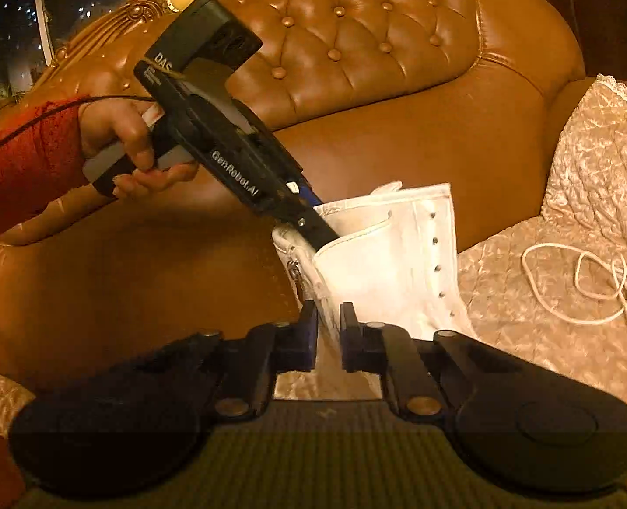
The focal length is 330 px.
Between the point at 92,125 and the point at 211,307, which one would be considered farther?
the point at 211,307

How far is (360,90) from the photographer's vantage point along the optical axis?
44.6 cm

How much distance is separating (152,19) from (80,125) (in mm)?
575

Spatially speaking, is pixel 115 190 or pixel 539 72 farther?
pixel 539 72

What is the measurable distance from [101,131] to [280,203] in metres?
0.13

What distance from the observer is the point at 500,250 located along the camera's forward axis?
16.87 inches

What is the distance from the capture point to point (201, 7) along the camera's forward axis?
0.505 feet

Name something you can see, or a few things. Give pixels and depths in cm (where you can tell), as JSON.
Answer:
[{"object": "brown sofa", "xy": [414, 111], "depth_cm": 45.7}, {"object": "red sleeve", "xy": [24, 150]}]

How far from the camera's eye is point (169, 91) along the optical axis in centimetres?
15.0

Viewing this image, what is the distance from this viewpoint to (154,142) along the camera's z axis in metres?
0.18

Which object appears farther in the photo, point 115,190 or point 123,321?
point 123,321

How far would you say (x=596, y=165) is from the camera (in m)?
0.36

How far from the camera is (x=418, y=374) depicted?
0.224ft

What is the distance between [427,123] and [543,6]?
511mm

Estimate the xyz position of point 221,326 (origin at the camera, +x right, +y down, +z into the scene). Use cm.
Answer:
(-12.4, 9.7, 42.2)

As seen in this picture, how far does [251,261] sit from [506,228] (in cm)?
40.1

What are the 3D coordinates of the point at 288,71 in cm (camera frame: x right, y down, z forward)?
(-3.9, -27.1, 43.2)

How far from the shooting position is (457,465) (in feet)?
0.14
